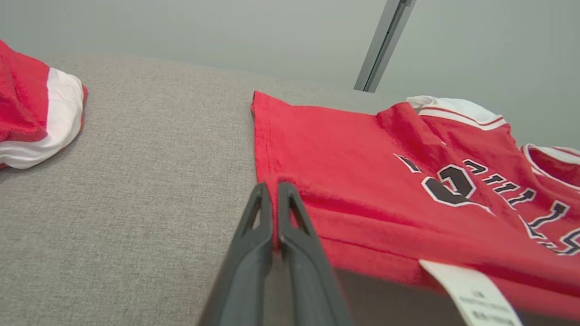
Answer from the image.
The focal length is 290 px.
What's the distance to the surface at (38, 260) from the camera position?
173 mm.
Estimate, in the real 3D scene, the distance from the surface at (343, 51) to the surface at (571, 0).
547 mm.
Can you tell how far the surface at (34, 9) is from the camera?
587 mm.
